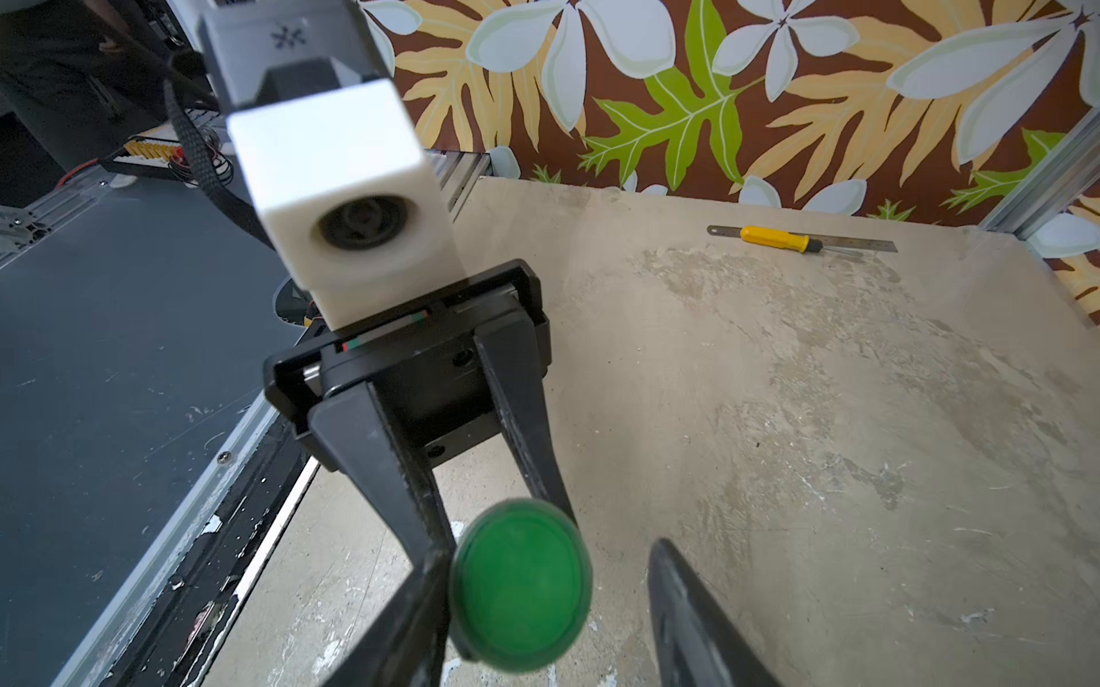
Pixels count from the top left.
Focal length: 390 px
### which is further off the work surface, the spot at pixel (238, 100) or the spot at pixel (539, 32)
the spot at pixel (238, 100)

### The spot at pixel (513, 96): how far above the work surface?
3.3 in

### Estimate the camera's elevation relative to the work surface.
12.4 in

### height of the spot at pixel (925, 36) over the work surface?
6.7 in

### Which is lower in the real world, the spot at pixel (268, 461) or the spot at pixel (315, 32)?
the spot at pixel (268, 461)

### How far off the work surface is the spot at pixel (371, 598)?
0.0 in

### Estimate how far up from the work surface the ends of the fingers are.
8.2 in

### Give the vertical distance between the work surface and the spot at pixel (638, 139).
1.7 in

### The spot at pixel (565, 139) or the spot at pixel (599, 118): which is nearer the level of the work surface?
the spot at pixel (565, 139)

